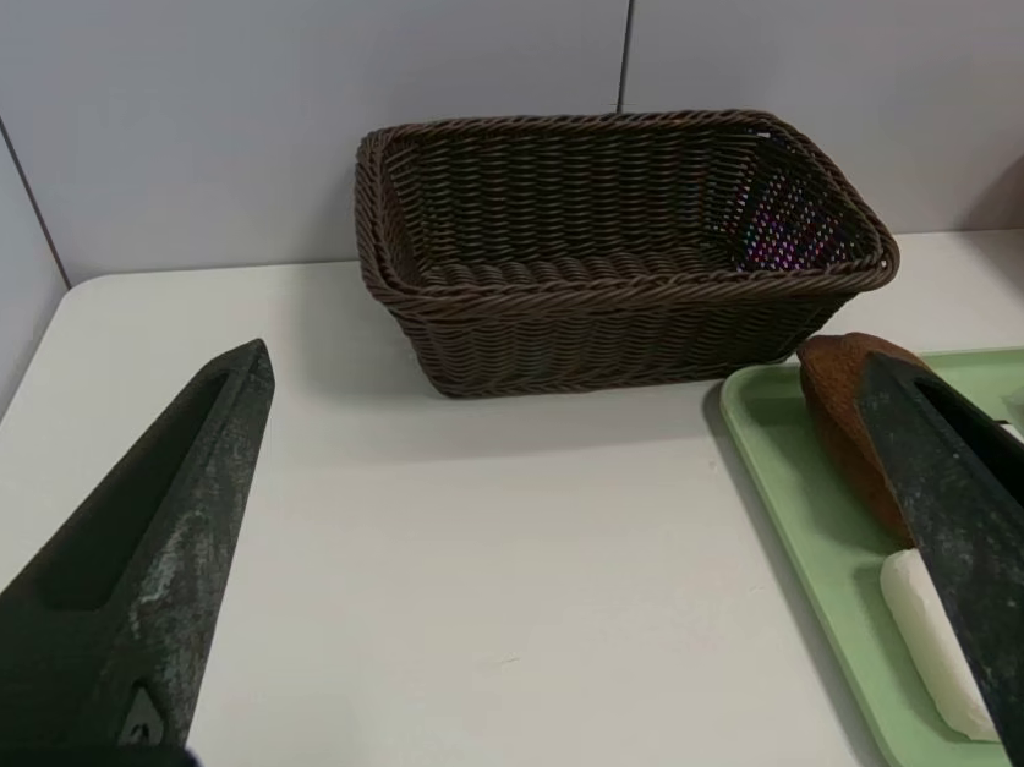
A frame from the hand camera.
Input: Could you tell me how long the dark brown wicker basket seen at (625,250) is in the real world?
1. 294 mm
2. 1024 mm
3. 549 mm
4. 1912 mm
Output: 1. 294 mm
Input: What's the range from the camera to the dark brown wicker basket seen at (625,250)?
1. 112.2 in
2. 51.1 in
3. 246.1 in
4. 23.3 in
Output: 4. 23.3 in
